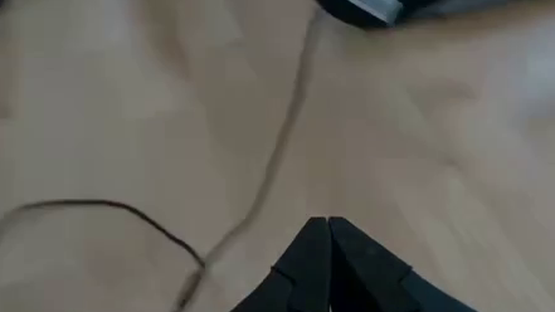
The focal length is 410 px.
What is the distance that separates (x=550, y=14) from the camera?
0.980 feet

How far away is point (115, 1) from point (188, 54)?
4.34 inches

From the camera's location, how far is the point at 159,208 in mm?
233

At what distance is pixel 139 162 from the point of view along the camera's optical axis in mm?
255

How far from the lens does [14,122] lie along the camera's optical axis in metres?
0.289

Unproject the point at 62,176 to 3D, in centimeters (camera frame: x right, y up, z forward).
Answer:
(-13.3, -1.3, 25.5)

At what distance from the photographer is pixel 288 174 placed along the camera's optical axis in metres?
0.238

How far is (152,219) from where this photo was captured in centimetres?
23.0

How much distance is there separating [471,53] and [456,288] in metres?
0.171

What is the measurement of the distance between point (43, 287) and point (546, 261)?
254 millimetres

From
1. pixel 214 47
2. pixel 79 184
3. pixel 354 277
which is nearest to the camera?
pixel 354 277

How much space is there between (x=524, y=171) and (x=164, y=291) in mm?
204

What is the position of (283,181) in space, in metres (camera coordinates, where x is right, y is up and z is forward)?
(0.004, -0.015, 0.236)

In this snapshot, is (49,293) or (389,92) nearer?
(49,293)

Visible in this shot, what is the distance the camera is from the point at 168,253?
21.6 cm

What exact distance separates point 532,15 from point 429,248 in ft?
0.701

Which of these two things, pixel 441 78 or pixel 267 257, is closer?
pixel 267 257

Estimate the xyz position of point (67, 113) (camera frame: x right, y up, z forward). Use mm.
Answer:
(-147, 29, 288)

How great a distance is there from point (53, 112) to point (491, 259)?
29.1 cm

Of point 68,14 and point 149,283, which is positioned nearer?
point 149,283

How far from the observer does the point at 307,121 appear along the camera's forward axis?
261 mm

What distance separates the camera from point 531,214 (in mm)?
207

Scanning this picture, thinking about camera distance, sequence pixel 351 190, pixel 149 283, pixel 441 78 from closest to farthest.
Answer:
pixel 149 283
pixel 351 190
pixel 441 78
